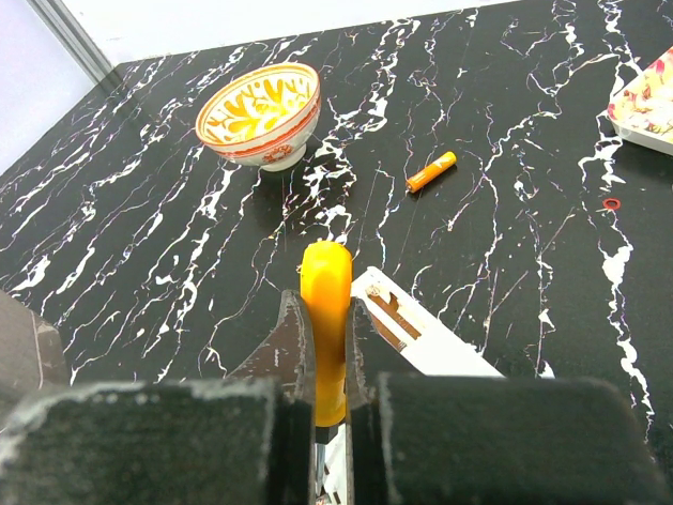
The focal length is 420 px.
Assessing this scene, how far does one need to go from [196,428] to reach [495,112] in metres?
0.369

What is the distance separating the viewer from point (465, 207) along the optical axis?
11.62 inches

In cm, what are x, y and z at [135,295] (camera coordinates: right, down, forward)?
(-16.5, 3.6, 34.3)

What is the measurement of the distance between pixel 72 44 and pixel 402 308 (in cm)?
72.7

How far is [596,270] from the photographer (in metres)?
0.237

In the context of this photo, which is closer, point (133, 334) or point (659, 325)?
point (659, 325)

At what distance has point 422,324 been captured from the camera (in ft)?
0.793

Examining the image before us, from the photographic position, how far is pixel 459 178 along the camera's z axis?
31.4cm

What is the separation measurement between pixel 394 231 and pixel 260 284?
0.105 meters

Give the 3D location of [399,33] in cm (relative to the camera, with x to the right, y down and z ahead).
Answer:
(7.3, -25.3, 48.3)

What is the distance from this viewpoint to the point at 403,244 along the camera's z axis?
292mm

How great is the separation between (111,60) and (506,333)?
30.81 inches

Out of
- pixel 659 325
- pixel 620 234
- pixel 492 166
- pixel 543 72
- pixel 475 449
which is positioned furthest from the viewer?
pixel 543 72

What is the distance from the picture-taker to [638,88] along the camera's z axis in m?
0.297

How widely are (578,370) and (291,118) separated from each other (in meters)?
0.254

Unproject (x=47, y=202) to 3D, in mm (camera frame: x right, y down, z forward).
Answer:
(-339, -58, 491)

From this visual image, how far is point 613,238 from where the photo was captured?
246 mm

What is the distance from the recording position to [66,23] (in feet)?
2.166

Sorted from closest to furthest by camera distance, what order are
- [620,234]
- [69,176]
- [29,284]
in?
1. [620,234]
2. [29,284]
3. [69,176]

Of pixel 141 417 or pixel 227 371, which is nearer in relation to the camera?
pixel 141 417

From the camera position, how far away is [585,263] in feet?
0.792

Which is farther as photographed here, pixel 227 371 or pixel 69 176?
pixel 69 176

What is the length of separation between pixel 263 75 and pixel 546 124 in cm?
25.3
